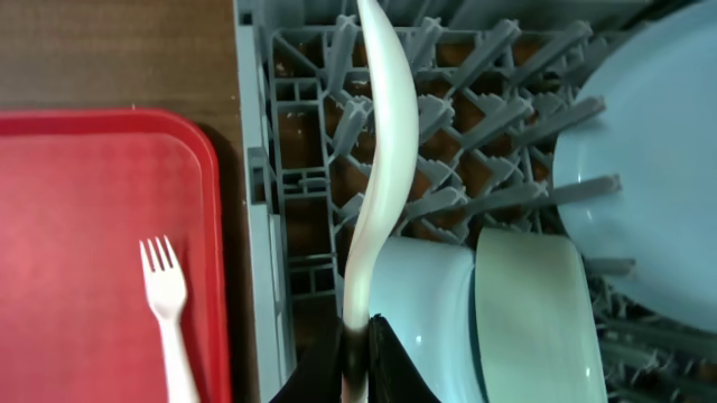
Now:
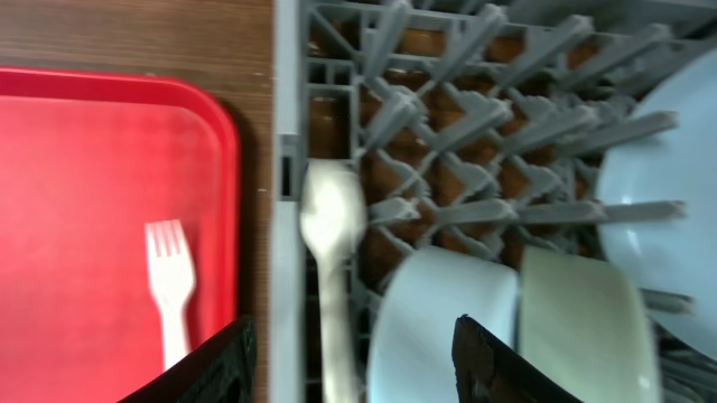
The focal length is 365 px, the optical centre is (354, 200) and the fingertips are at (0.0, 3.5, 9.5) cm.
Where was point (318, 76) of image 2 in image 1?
[288, 94]
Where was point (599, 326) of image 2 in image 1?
[544, 291]
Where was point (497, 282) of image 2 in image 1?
[451, 261]
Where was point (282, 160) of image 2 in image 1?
[253, 171]
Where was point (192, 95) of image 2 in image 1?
[173, 122]
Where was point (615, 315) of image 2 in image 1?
[558, 282]
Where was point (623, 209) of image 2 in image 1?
[571, 188]
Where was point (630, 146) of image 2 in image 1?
[574, 130]
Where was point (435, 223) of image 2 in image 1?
[406, 217]
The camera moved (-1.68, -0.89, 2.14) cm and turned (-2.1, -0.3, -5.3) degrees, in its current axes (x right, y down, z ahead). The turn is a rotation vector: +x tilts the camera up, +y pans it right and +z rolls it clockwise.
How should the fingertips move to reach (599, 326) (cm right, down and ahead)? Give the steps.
Match in image 1: (544, 291)
Lens distortion: small
Corrected for the turn = (544, 291) rotated by (2.1, 0.3, 5.3) degrees = (536, 294)
Shift in x = 536 - 599 = -63 px
Pixels from centre = 536 - 354 = 182 px
Depth = (focal length * move right - pixels from centre * move ahead) / shift = (365 * (-1.68) - 182 * 2.14) / (-63) = (-613.2 - 389.48) / (-63) = -1002.68 / (-63) = 15.9 cm
Right of the camera = (x - centre x) * depth / focal length = (599 - 354) * 15.9 / 365 = 10.7 cm
Down from the camera = (y - centre y) * depth / focal length = (326 - 200) * 15.9 / 365 = 5.5 cm
Offset = (right, down, depth) - fingertips = (10.7, 5.5, 15.9) - (0.0, 3.5, 9.5) = (10.7, 2.0, 6.4) cm
Between the fingers? no
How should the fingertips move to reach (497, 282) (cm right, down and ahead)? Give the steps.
Match in image 1: (451, 261)
Lens distortion: small
Corrected for the turn = (451, 261) rotated by (2.1, 0.3, 5.3) degrees = (447, 256)
Shift in x = 447 - 497 = -50 px
Pixels from centre = 447 - 354 = 93 px
Depth = (focal length * move right - pixels from centre * move ahead) / shift = (365 * (-1.68) - 93 * 2.14) / (-50) = (-613.2 - 199.02) / (-50) = -812.22 / (-50) = 16.2 cm
Right of the camera = (x - centre x) * depth / focal length = (497 - 354) * 16.2 / 365 = 6.3 cm
Down from the camera = (y - centre y) * depth / focal length = (282 - 200) * 16.2 / 365 = 3.6 cm
Offset = (right, down, depth) - fingertips = (6.3, 3.6, 16.2) - (0.0, 3.5, 9.5) = (6.3, 0.1, 6.7) cm
Between the fingers? no
